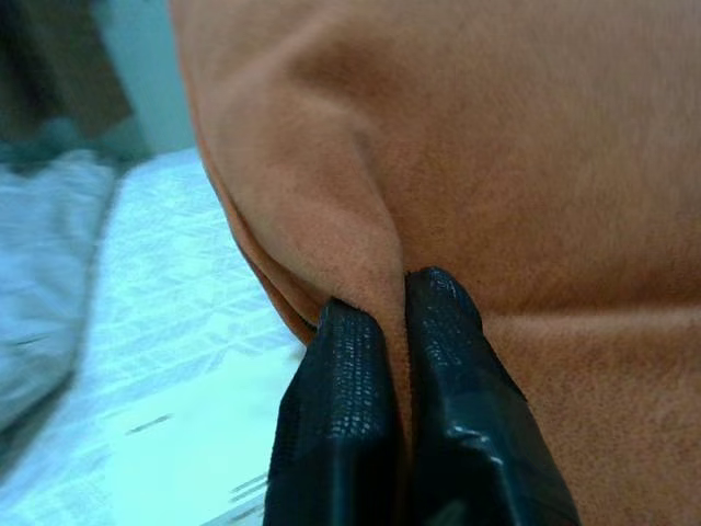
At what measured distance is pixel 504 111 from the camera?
0.332 ft

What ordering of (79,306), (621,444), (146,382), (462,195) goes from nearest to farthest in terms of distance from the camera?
(621,444)
(462,195)
(146,382)
(79,306)

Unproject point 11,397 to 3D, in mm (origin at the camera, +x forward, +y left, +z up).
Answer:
(407, 316, -124)

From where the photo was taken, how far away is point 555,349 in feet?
0.292

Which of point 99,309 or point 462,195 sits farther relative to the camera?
point 99,309

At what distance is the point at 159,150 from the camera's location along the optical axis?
958mm

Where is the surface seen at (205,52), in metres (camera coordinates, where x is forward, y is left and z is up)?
(0.133, 0.045, 0.064)

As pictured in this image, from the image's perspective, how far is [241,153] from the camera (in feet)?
0.337

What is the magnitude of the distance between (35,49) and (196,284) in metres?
0.571

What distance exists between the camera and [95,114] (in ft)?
2.685

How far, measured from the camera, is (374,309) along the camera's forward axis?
0.074 m

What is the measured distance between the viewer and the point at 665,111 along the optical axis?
97 millimetres

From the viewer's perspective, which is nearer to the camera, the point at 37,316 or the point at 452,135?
the point at 452,135

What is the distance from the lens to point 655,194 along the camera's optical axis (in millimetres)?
94

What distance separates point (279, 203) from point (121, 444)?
1.381ft

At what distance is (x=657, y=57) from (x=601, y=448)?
0.280 ft

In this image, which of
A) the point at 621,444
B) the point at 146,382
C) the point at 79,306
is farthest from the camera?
the point at 79,306

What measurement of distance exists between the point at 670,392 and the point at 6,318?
65.3cm

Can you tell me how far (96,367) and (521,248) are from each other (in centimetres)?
52.7

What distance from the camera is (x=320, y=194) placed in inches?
3.62

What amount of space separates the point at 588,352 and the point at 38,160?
1055 millimetres

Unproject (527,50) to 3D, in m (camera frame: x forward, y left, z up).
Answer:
(0.101, -0.040, 0.049)
